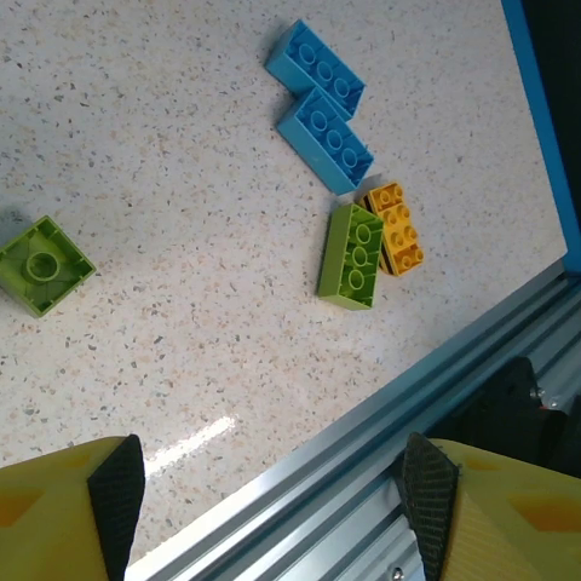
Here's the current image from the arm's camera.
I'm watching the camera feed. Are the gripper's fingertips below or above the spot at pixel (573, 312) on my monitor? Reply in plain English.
In the image, the gripper's fingertips are below the spot at pixel (573, 312).
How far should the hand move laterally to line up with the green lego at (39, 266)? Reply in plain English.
Centering the tool tip on the green lego at (39, 266) calls for a sideways translation of 10.2 centimeters left.
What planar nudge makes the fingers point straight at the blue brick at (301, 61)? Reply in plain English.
Depth aside, aligning with the blue brick at (301, 61) needs a move of 1.5 centimeters right and 6.7 centimeters up.
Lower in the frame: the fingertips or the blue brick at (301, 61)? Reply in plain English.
The fingertips are lower in the frame.
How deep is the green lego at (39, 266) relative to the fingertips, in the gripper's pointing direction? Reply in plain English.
The green lego at (39, 266) lies ahead of the gripper tips, along the gripper axis, by 11.5 centimeters.
